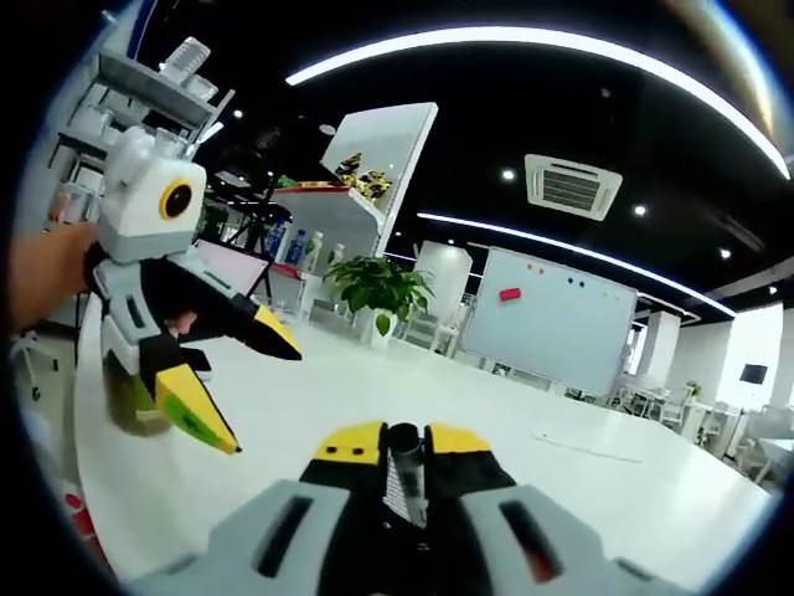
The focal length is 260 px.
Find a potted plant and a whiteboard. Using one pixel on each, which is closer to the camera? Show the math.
Potted plant: at (381, 292), depth ≈ 84.7 cm
Whiteboard: at (563, 332), depth ≈ 115.2 cm
Compare the depths: 84.7 < 115.2
Closer to the camera: potted plant
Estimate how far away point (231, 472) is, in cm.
14.1
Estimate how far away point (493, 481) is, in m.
0.057
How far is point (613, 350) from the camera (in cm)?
101.9
